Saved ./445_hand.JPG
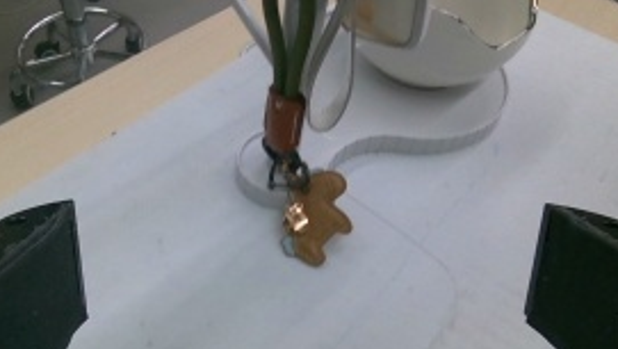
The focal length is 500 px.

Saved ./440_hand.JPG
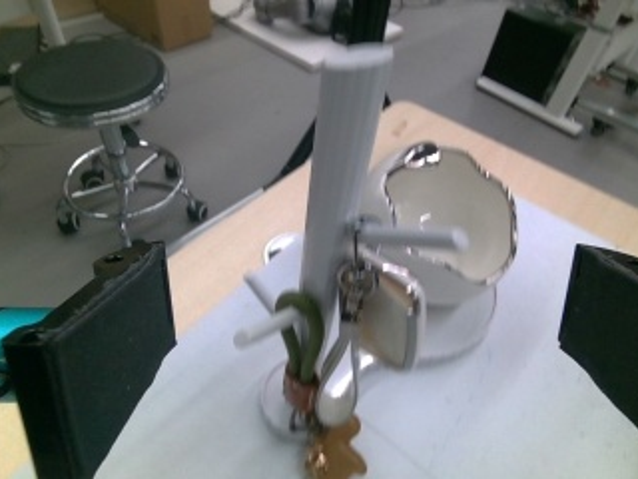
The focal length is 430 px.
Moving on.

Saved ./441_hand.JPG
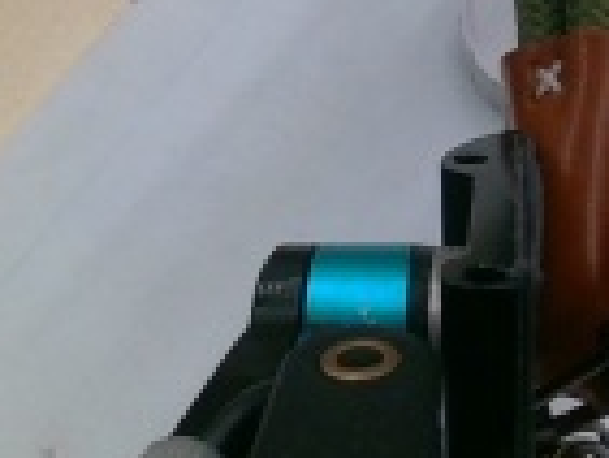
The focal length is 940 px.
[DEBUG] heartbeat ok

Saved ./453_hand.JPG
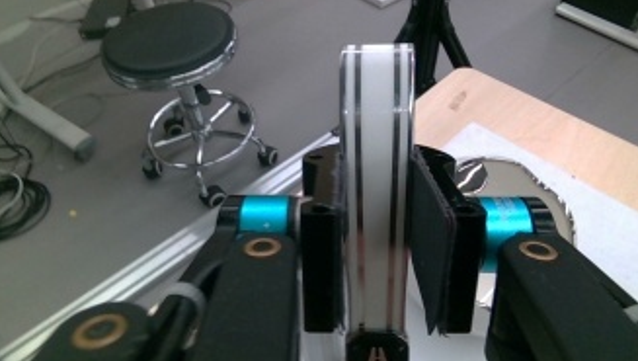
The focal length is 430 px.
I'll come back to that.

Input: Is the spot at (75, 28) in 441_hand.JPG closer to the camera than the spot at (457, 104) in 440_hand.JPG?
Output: yes
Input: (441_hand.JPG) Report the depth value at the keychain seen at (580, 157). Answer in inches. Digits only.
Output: 4
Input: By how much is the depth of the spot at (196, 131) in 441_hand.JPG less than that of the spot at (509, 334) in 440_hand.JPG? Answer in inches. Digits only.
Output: 5
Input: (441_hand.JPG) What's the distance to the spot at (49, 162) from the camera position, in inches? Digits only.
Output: 10
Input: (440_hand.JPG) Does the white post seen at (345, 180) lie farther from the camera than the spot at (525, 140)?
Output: no
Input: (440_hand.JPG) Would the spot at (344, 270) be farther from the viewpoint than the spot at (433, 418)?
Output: no
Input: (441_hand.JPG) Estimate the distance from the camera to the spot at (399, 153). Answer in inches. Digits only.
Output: 9
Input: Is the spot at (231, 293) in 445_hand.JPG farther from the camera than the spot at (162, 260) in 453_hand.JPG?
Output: no
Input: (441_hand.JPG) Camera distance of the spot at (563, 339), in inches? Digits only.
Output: 4
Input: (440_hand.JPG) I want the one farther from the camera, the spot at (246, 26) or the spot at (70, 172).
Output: spot at (246, 26)
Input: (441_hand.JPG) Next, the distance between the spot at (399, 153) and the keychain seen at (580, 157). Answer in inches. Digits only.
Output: 6
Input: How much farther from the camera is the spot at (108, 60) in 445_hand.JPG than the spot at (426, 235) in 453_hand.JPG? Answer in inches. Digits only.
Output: 45
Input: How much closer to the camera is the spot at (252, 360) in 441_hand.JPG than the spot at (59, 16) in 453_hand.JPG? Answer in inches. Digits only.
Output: 73
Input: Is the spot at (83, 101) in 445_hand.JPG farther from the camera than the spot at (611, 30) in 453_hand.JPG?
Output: no
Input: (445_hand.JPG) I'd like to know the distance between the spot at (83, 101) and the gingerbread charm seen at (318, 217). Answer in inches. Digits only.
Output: 9
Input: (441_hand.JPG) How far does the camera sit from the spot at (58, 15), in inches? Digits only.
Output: 11
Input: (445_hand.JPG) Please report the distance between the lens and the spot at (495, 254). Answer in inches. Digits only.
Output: 12
